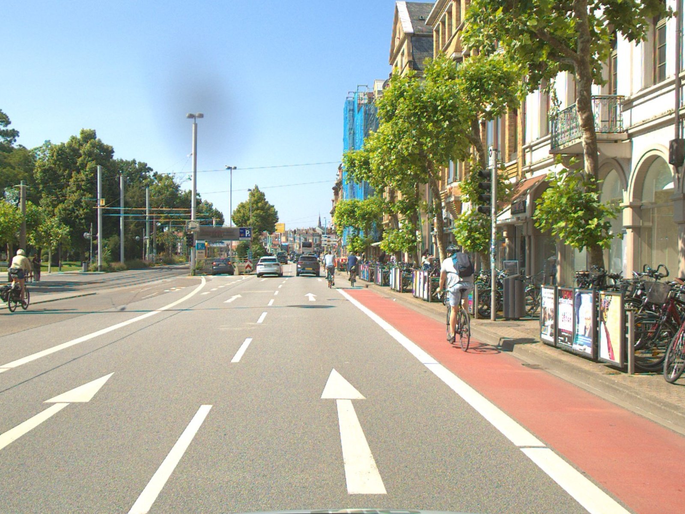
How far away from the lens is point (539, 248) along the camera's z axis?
25634mm

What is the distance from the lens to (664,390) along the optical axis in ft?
25.6

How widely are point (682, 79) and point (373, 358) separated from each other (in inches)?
415

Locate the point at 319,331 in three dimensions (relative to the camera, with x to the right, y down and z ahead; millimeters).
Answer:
(-480, 1448, 14190)

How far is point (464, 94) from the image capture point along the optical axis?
19.8 meters

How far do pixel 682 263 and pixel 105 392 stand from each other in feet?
43.9

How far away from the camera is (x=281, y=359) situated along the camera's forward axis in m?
10.3

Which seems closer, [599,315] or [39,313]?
[599,315]

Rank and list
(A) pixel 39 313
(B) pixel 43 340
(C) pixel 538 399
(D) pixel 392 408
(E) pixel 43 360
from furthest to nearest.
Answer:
1. (A) pixel 39 313
2. (B) pixel 43 340
3. (E) pixel 43 360
4. (C) pixel 538 399
5. (D) pixel 392 408

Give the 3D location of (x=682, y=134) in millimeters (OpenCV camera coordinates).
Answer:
(7793, -2677, 16005)

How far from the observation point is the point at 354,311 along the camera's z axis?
19605 millimetres

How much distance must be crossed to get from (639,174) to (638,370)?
33.6 ft

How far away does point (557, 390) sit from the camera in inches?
324

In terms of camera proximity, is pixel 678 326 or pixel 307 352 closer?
pixel 678 326

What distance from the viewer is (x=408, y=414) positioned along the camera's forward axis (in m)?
6.75

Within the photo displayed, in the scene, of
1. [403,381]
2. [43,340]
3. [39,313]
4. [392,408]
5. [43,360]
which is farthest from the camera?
[39,313]

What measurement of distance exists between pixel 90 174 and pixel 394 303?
202 feet

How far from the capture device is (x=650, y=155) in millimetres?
17374

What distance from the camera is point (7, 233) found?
40.4 metres

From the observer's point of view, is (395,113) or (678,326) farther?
(395,113)

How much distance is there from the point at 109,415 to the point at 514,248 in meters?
24.0

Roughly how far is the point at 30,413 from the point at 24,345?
633cm

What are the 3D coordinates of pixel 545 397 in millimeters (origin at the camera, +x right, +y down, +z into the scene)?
(2293, 1516, 7871)
